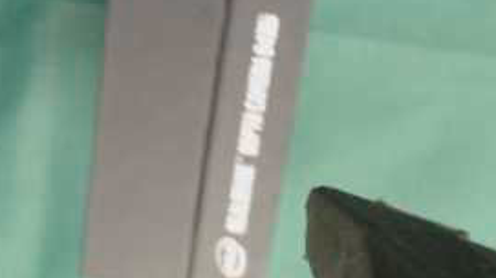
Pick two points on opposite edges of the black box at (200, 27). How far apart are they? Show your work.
Actual size: about 5.1 cm
Opposite edges: (108, 14), (304, 42)
Size in the image = sqrt((304 - 108)^2 + (42 - 14)^2) = 198 px
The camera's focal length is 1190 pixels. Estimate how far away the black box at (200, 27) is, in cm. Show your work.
Depth = focal length * actual size / size in the image = 1190 * 5.1 / 198 = 30.7 cm
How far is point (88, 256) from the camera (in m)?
0.335
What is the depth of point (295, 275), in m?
0.424
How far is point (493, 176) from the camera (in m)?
0.399
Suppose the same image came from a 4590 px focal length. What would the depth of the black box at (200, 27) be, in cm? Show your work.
Depth = focal length * actual size / size in the image = 4590 * 5.1 / 198 = 118.2 cm
